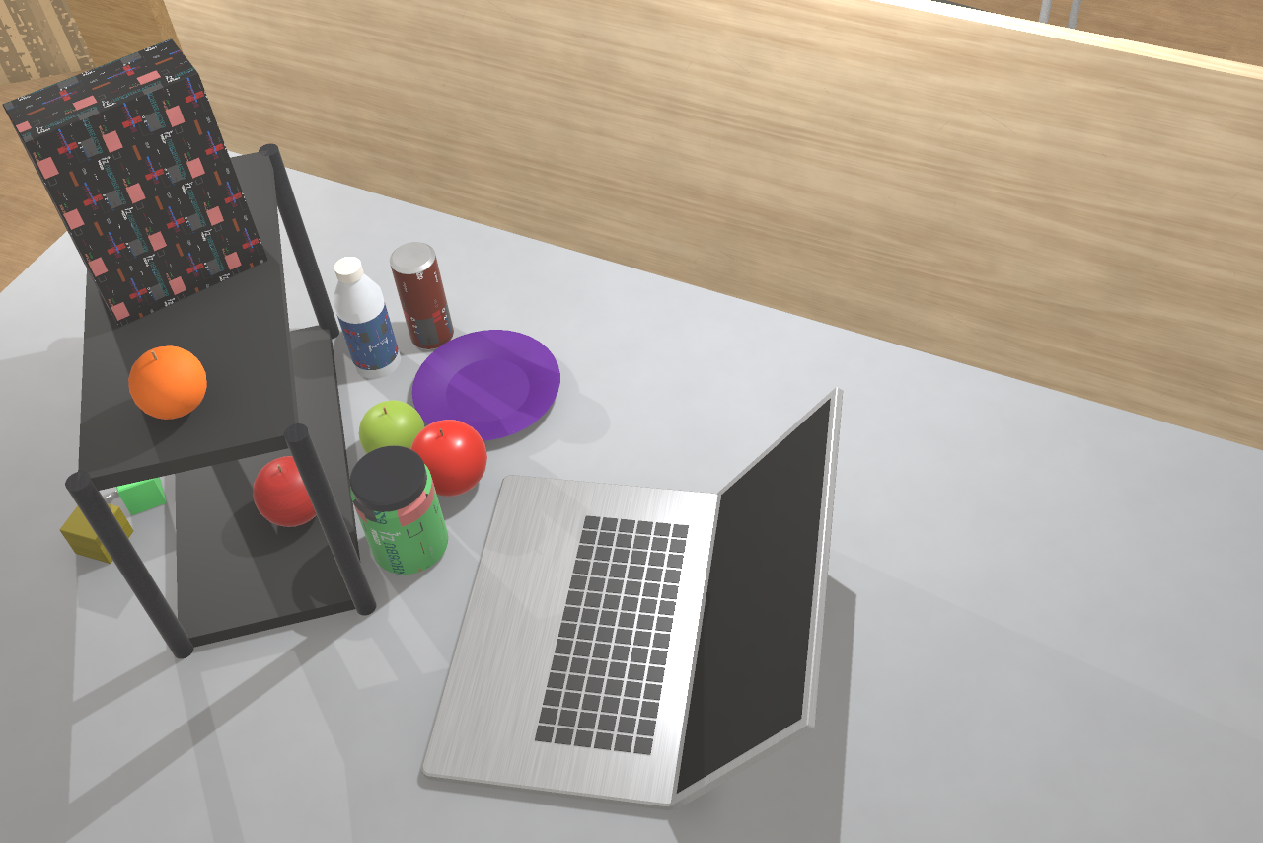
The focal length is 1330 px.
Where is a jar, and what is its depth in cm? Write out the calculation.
Position in the image: (399, 509)
Opposite edges: (378, 448), (419, 570)
Size in the image = sqrt((419 - 378)^2 + (570 - 448)^2) = 129 px
Physical size: about 13.8 cm
Depth = focal length * physical size / size in the image = 1330 * 13.8 / 129 = 142.3 cm
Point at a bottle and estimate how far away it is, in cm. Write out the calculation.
Position in the image: (364, 321)
Opposite edges: (340, 325), (386, 309)
Size in the image = sqrt((386 - 340)^2 + (325 - 309)^2) = 49 px
Physical size: about 5.5 cm
Depth = focal length * physical size / size in the image = 1330 * 5.5 / 49 = 149.3 cm
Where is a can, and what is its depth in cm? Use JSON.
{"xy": [421, 294], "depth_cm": 153.8}
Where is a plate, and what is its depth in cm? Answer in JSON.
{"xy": [487, 382], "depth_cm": 156.7}
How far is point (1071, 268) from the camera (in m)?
1.480
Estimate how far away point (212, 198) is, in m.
1.233
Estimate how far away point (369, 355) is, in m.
1.558
